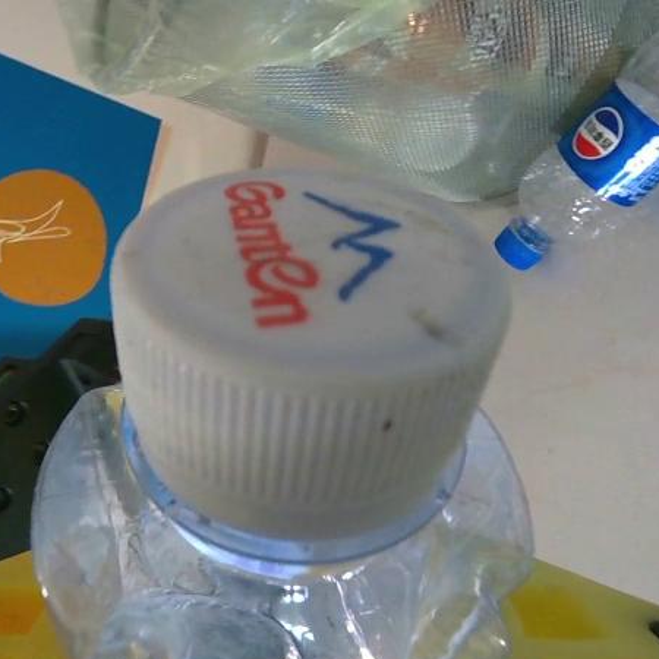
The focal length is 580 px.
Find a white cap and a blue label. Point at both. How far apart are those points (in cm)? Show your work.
White cap: pixel (311, 321), depth ≈ 6.3 cm
Blue label: pixel (615, 147), depth ≈ 29.8 cm
Difference across the image ≈ 20.7 cm
Depth difference = 29.8 - 6.3 = 23.5 cm
Distance = √(difference across the image² + depth difference²) = √(20.7² + 23.5²) = 31.3 cm
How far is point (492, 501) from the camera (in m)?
0.081
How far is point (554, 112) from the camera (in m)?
0.334
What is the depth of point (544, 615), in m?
0.072
